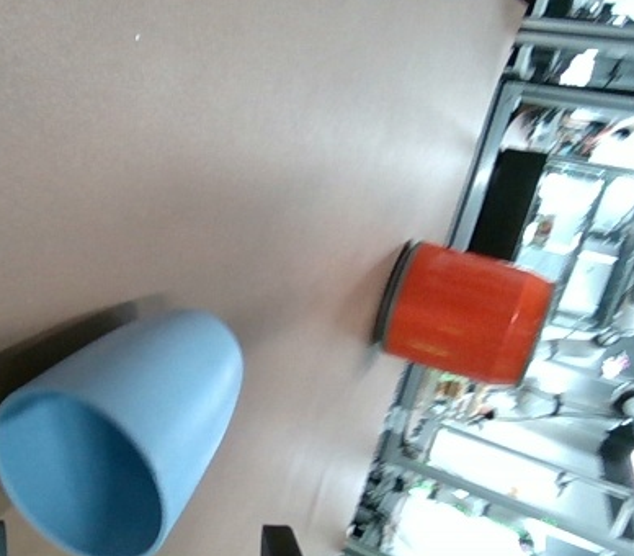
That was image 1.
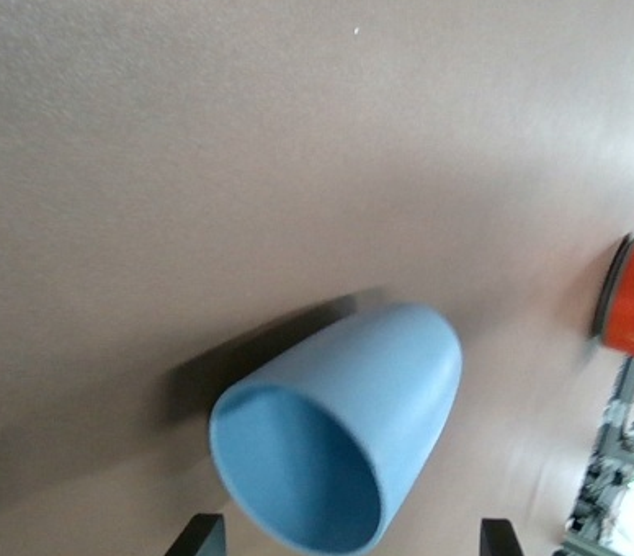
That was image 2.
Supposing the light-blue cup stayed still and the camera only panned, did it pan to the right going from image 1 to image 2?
no
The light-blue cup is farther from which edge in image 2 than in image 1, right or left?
left
